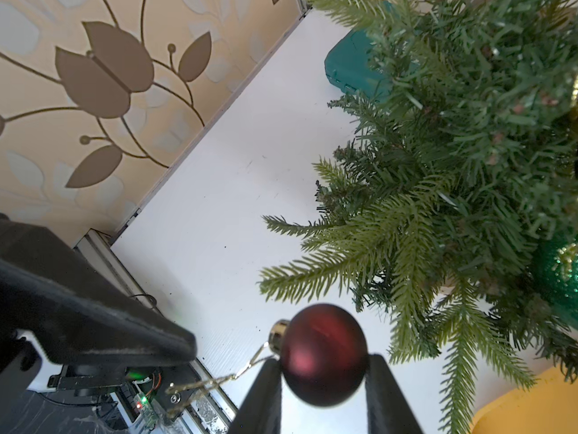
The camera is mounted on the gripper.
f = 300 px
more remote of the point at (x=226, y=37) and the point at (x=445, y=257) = The point at (x=226, y=37)
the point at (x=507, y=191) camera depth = 5.3 inches
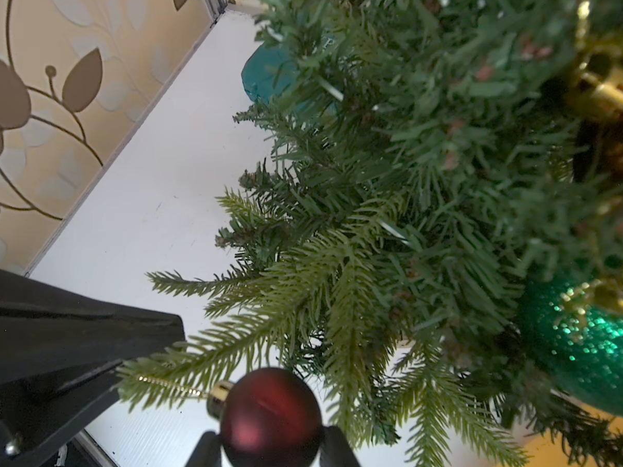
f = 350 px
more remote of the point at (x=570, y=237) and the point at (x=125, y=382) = The point at (x=125, y=382)
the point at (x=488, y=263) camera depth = 4.9 inches
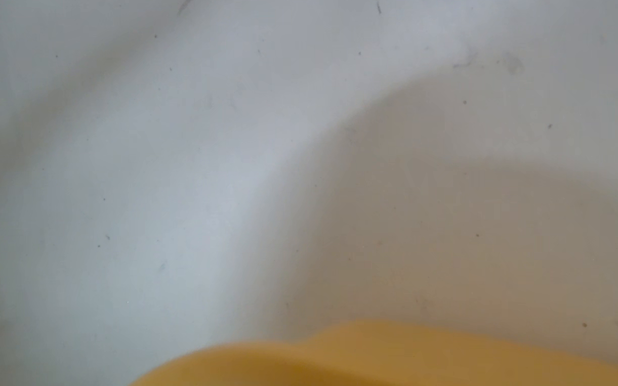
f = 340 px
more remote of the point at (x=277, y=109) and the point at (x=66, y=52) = The point at (x=66, y=52)
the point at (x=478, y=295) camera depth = 3.6 inches
